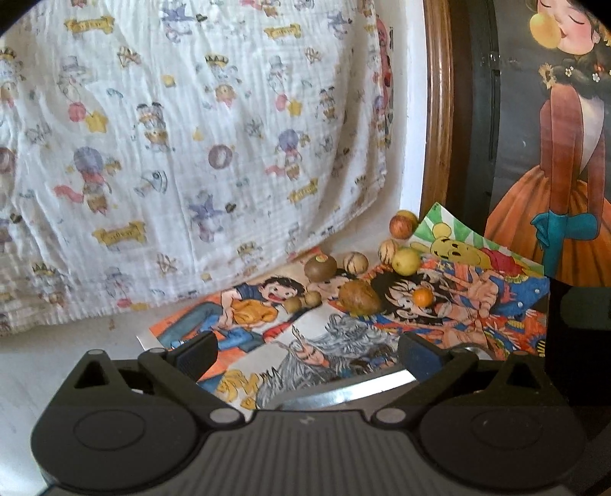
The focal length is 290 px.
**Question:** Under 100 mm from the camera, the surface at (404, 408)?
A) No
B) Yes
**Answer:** B

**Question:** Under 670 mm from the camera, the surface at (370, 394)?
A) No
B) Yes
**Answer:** B

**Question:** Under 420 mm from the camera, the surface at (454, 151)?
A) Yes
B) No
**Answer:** B

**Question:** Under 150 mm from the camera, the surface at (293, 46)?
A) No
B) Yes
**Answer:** A

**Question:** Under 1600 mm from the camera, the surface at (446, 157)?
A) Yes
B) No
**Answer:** A

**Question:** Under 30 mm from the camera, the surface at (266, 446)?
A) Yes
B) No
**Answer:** B

